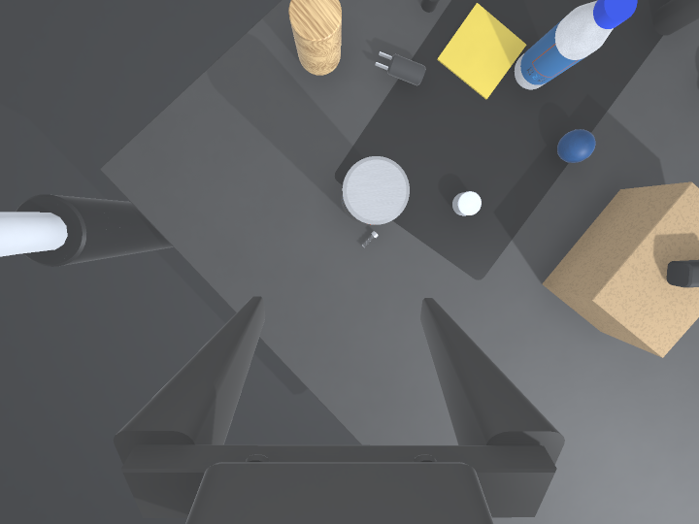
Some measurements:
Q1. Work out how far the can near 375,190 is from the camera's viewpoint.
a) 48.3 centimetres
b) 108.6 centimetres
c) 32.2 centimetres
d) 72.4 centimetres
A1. c

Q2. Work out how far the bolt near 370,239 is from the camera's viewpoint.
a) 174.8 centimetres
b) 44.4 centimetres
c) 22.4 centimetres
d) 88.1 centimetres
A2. b

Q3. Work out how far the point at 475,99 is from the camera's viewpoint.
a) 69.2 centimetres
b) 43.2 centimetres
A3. b

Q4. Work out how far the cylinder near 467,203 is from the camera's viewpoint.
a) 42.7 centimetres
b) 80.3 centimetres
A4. a

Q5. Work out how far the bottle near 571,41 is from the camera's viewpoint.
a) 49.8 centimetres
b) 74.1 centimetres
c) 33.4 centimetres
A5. c

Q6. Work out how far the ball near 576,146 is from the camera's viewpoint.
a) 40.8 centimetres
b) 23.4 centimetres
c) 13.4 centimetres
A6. a

